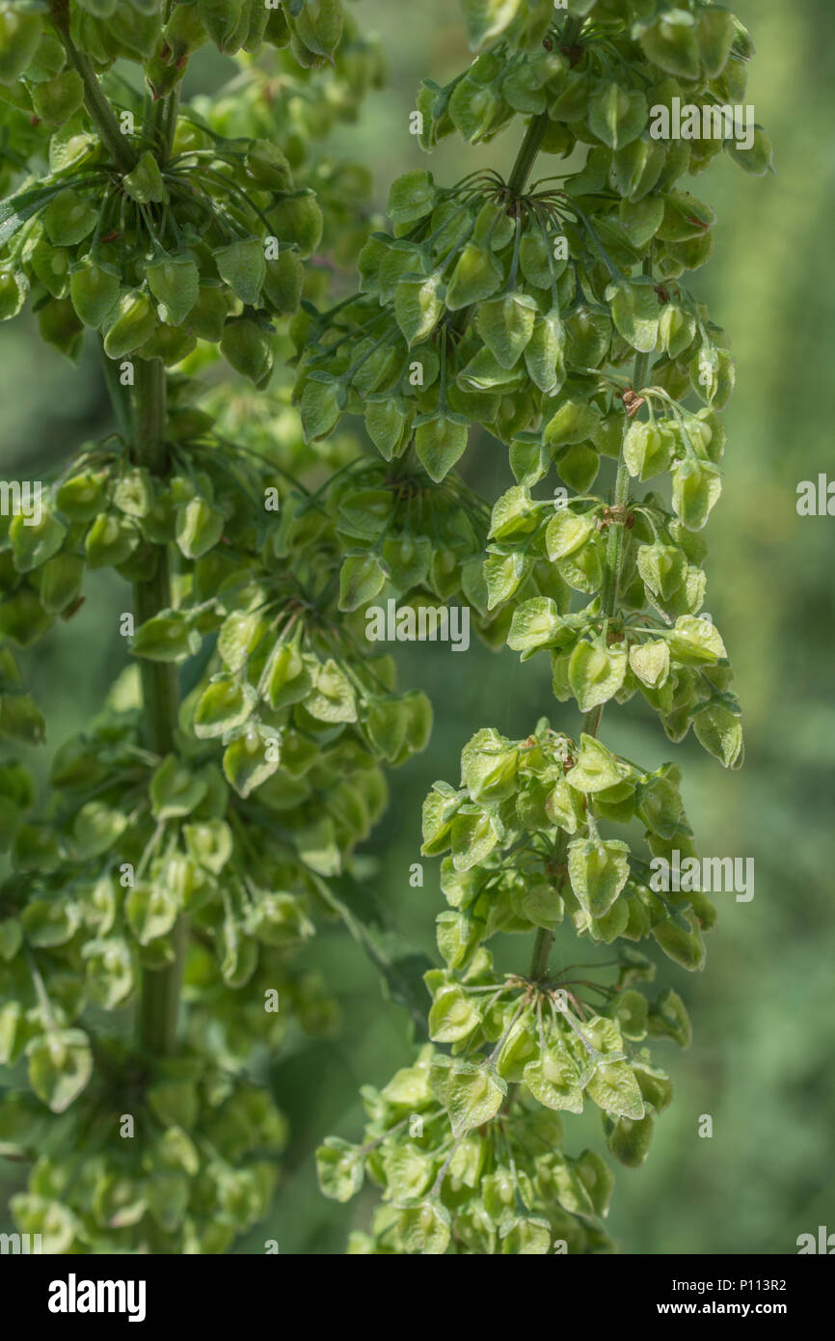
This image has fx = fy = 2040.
### Compute the depth of the green seed pod @ [598, 873] in camera coordinates.
About 4.8 in.

### Camera distance of the plant stem @ [515, 185]?
About 5.0 in.

### From where this photo was taken, how far away is pixel [478, 1008]?
About 5.2 in.

